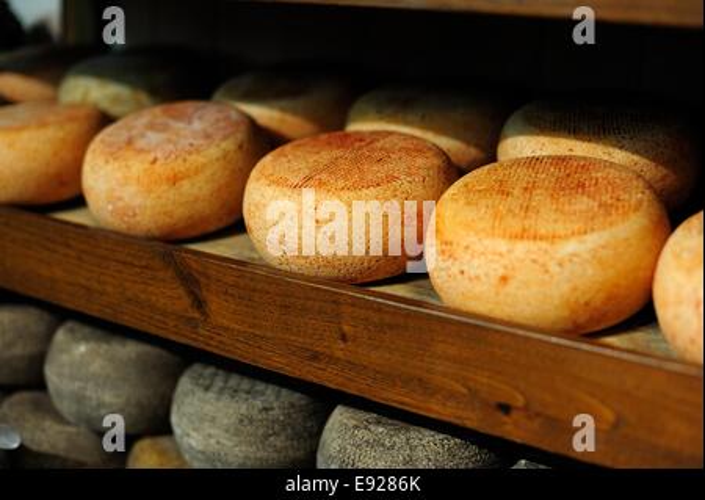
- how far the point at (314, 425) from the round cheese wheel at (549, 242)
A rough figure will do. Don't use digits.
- Forty-two centimetres
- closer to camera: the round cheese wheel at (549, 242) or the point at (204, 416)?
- The round cheese wheel at (549, 242)
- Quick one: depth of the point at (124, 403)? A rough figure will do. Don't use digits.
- One hundred fifty-three centimetres
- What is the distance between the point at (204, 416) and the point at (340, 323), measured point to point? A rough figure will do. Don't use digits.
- Twenty-nine centimetres
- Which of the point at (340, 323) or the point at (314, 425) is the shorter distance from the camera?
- The point at (340, 323)
